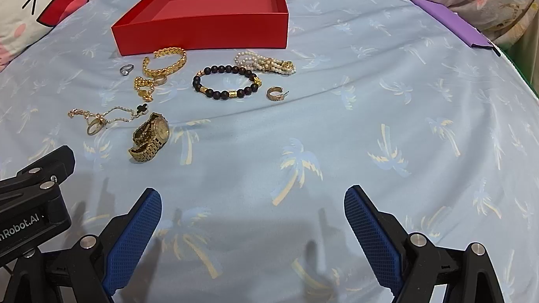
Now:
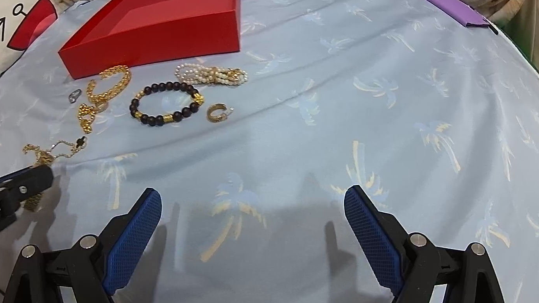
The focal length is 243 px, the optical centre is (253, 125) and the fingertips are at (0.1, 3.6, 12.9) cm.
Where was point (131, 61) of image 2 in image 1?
[184, 45]
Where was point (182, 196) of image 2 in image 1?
[252, 155]
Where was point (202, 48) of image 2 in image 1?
[254, 42]
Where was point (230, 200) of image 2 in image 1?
[295, 157]
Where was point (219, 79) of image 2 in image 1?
[274, 68]
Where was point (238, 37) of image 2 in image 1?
[286, 37]
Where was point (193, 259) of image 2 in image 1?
[265, 204]
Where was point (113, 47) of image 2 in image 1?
[165, 31]
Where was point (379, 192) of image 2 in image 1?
[401, 161]
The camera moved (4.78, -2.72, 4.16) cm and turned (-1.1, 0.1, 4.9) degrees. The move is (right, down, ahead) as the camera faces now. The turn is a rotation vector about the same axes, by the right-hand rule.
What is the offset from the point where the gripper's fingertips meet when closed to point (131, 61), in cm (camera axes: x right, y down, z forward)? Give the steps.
In image 1: (184, 45)
Lens distortion: too large to triangulate
Depth by eye ~ 25.6 cm
Right of the camera ~ -14.5 cm
Down from the camera ~ -7.6 cm
From the fingertips = (right, down, depth) - fingertips = (-14.5, -7.6, 25.6) - (0.1, 3.6, 12.9) = (-14.6, -11.2, 12.7) cm
Is that point where the fingertips would close? no
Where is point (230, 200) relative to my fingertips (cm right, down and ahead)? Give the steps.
In image 1: (295, 157)
Lens distortion: small
Corrected for the turn = (295, 157) rotated by (1.1, -0.1, -4.9) degrees = (297, 149)
Shift in x = 297 - 230 = 67 px
Pixels from centre = 297 - 253 = 44 px
Depth = (focal length * move right - pixels from centre * move ahead) / shift = (243 * 4.78 - 44 * 4.16) / 67 = (1161.54 - 183.04) / 67 = 978.5 / 67 = 14.6 cm
Right of the camera ~ -1.4 cm
Down from the camera ~ 4.7 cm
From the fingertips = (right, down, depth) - fingertips = (-1.4, 4.7, 14.6) - (0.1, 3.6, 12.9) = (-1.5, 1.1, 1.7) cm
Is that point where the fingertips would close? maybe
